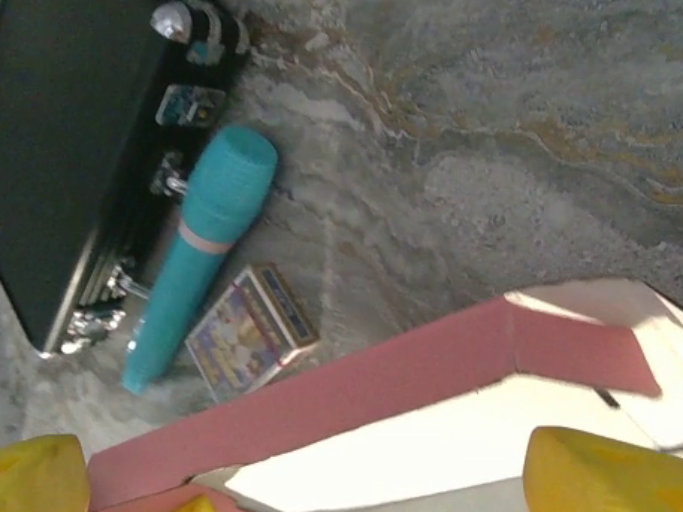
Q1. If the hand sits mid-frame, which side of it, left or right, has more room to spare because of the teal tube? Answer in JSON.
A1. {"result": "right"}

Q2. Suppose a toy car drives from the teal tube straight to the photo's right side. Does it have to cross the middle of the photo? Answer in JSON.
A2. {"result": "yes"}

